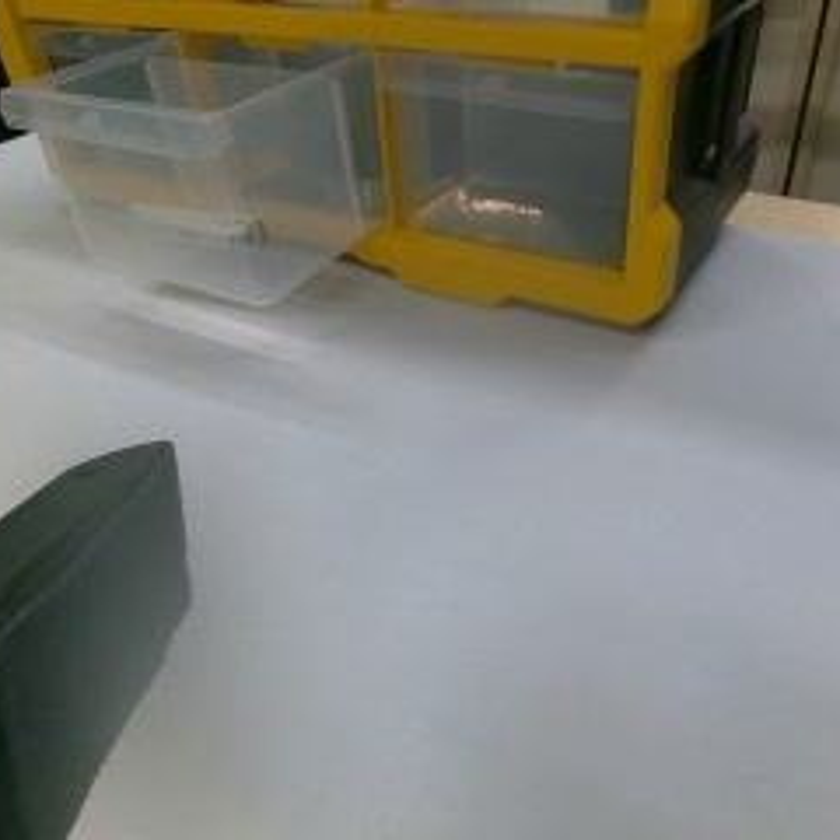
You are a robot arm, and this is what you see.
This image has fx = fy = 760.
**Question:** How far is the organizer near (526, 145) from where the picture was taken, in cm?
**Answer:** I'd say 31 cm.

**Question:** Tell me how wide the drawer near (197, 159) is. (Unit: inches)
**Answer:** About 6 in.

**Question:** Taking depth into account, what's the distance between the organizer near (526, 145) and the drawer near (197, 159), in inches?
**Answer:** approx 5 in

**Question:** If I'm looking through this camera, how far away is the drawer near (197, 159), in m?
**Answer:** Depth: 0.28 m.

